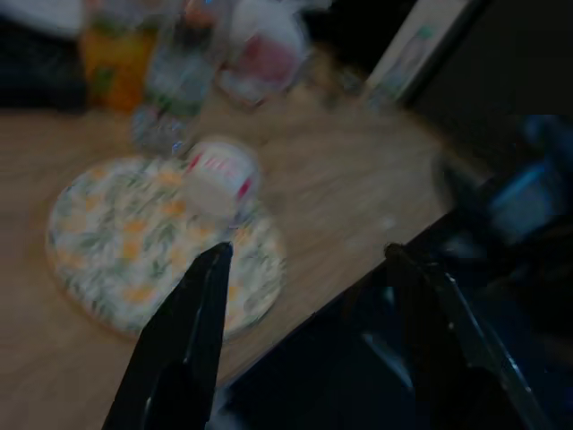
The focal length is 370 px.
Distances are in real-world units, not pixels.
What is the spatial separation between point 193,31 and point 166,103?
66 mm

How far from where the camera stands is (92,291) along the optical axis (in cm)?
22.3

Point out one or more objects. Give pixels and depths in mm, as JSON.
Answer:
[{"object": "small white plastic yoghurt cup", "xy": [217, 176], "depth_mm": 282}, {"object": "round floral paper plate", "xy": [107, 243], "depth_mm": 249}]

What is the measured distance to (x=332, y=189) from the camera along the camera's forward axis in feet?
1.465

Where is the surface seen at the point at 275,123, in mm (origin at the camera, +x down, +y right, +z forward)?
(-128, -17, 502)

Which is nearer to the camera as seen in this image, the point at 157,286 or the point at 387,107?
the point at 157,286

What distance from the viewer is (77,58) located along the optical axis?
1.089 feet

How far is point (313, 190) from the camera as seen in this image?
428 mm

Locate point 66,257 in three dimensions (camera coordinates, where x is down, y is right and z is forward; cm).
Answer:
(2.7, -14.2, 23.2)

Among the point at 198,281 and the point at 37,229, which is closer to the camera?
the point at 198,281

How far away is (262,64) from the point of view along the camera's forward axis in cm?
55.4

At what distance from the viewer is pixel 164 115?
323 mm

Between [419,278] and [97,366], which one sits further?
[97,366]

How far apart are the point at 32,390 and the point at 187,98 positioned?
22.9cm

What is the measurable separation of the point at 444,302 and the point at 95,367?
19.9 centimetres

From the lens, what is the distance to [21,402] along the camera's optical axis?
17.7 cm

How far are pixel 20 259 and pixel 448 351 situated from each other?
9.66 inches

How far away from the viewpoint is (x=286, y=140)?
48.6 centimetres
